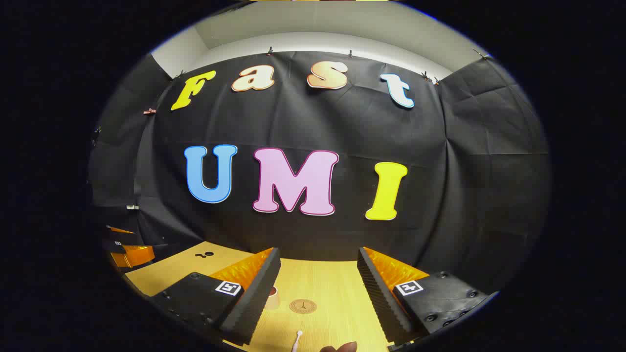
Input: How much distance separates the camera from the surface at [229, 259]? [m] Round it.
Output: 0.61 metres
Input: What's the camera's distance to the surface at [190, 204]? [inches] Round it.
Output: 25 inches
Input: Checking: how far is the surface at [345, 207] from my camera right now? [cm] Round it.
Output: 67 centimetres
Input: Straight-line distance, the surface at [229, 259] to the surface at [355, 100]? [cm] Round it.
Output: 108 centimetres
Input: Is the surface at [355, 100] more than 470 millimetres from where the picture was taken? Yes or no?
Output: Yes
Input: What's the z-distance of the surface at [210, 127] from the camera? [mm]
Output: 586 millimetres
